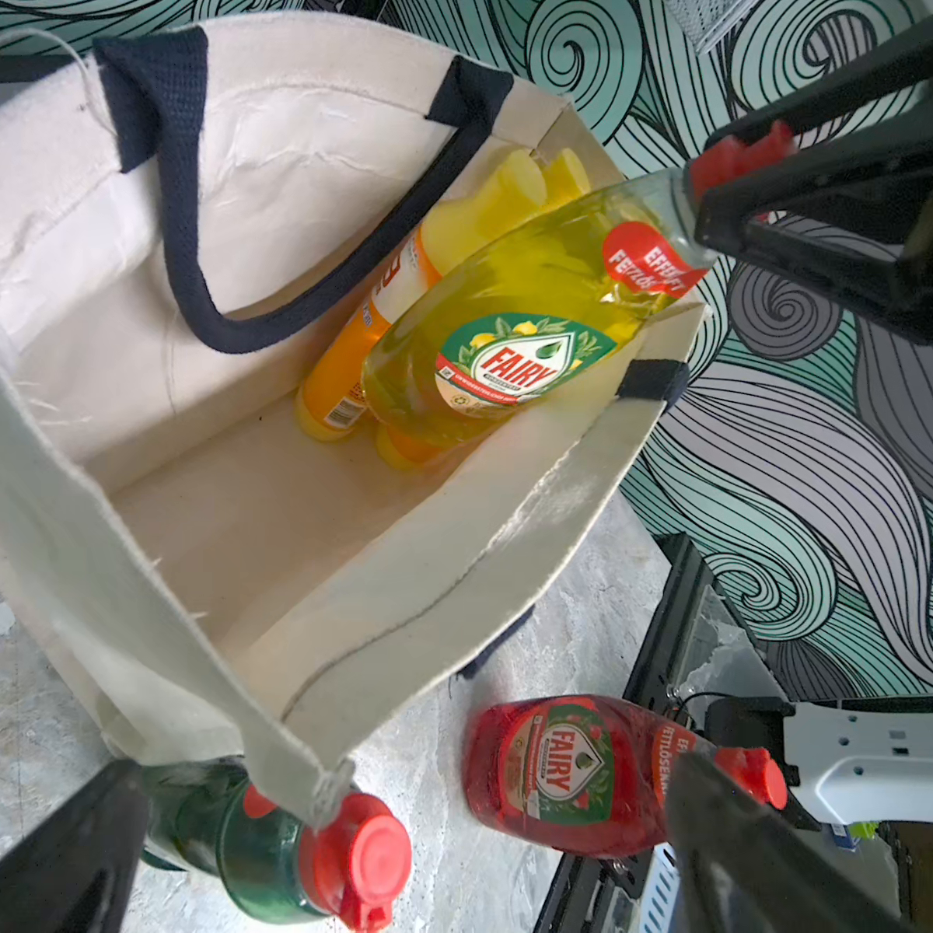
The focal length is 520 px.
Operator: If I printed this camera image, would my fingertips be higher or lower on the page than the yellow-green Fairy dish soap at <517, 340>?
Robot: lower
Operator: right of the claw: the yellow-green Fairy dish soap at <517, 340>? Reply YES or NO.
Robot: YES
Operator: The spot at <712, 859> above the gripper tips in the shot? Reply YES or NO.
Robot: NO
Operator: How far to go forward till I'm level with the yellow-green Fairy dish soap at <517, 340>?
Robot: 16.9 cm
